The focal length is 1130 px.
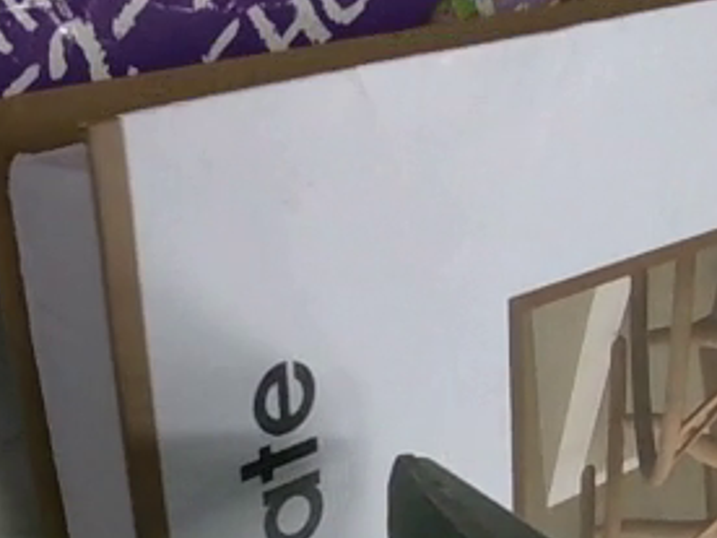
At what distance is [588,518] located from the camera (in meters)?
0.197

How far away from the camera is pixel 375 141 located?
0.152 metres

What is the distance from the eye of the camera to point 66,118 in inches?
6.14

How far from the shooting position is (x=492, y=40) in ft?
0.538

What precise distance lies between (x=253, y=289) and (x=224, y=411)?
0.016 m

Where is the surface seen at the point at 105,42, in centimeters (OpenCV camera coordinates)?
(-3.9, -3.5, 17.1)

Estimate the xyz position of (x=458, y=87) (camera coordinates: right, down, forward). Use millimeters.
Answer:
(13, -24, 159)

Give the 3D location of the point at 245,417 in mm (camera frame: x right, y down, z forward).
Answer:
(-15, 20, 148)

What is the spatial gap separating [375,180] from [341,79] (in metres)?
0.015

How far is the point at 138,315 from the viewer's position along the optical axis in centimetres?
13.5

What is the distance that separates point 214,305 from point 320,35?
0.071 meters

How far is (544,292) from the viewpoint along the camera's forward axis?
0.585 feet

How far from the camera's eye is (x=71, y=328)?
0.142 m

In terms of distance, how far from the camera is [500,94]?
16.4cm

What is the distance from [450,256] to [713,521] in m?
0.089

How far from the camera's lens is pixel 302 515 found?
0.516 ft
